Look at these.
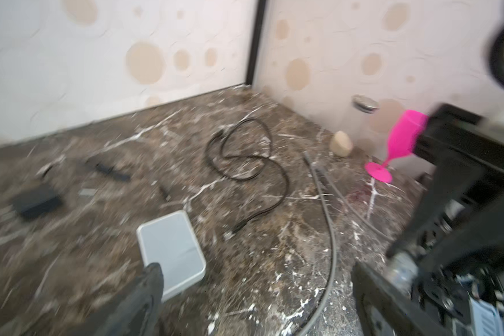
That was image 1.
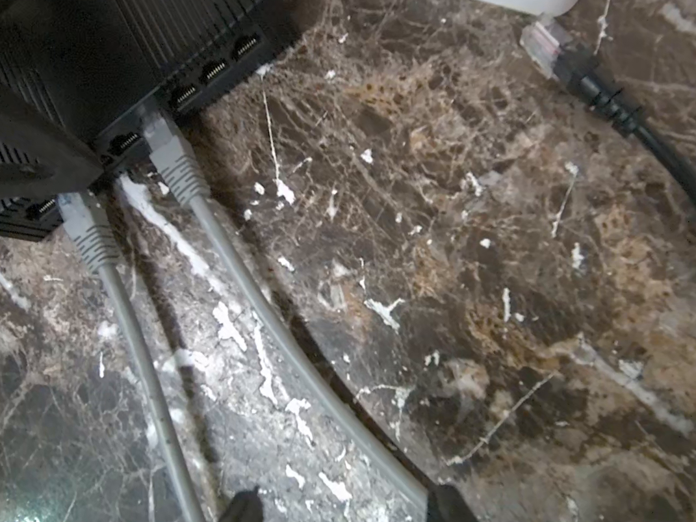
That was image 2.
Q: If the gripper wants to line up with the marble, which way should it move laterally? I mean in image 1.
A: Left.
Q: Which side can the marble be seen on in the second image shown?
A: Right.
